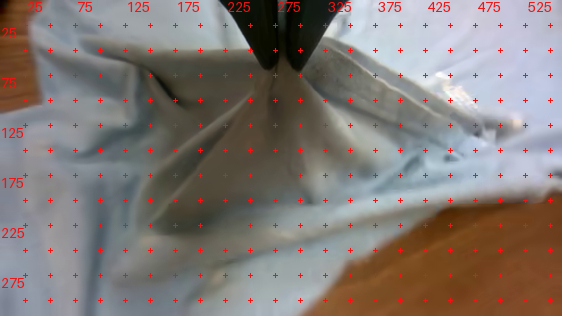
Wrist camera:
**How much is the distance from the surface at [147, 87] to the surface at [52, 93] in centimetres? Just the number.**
6.0

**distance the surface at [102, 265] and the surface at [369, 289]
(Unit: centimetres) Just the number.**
16.7

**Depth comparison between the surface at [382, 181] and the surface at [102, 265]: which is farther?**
surface at [382, 181]

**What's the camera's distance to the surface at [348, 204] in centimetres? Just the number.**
18.8

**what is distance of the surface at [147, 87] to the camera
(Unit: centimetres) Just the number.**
17.8

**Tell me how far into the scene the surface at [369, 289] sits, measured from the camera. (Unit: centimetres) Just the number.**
19.4

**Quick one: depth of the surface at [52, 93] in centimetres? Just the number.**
17.7

